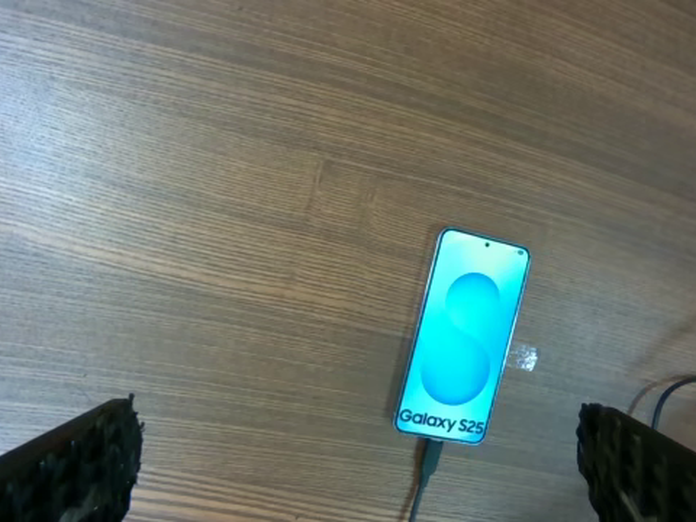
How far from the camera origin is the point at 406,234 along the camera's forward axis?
0.32 metres

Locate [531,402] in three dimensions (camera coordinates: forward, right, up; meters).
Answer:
(0.346, 0.138, -0.106)

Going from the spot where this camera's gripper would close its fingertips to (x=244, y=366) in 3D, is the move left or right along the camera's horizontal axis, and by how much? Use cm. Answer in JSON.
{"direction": "left", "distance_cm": 7.1}

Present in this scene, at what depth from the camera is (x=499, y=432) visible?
1.127 ft

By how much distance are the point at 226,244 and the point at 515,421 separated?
244 millimetres

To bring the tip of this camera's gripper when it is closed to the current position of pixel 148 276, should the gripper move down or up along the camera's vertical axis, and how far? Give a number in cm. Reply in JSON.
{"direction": "up", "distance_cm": 2.5}

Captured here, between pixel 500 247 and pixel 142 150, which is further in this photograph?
pixel 500 247

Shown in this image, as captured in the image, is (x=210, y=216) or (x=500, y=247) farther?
(x=500, y=247)

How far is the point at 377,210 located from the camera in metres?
0.32

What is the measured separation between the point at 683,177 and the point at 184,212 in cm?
37.3

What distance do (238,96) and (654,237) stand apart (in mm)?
325

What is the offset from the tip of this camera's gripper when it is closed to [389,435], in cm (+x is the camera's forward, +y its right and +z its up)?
(23.5, 2.6, -8.9)

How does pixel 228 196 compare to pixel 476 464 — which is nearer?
pixel 228 196

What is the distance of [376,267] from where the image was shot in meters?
0.32

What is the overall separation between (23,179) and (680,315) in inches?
18.69

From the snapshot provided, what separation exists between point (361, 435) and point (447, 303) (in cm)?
10.9

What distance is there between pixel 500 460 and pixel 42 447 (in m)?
0.34

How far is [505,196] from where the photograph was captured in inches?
13.11

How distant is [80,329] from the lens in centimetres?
29.3

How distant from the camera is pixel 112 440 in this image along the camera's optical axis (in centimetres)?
8.7

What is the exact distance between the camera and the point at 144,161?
0.29 meters

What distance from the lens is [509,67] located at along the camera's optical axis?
0.33 meters

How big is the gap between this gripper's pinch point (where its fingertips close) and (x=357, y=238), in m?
0.23

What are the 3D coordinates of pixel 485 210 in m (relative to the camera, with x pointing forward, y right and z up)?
(0.331, 0.098, 0.036)

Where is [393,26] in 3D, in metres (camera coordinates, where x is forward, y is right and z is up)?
(0.313, 0.031, 0.157)
